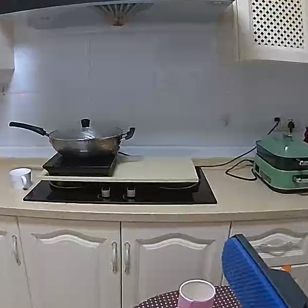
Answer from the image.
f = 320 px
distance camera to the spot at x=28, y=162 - 5 ft
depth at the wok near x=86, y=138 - 4 ft
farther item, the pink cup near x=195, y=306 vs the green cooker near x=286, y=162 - the green cooker
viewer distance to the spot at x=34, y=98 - 5 ft
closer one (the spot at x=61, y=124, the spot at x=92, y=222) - the spot at x=92, y=222
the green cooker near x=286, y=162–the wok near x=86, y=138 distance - 3 ft
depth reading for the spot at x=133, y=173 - 4 ft
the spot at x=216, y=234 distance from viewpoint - 4 ft
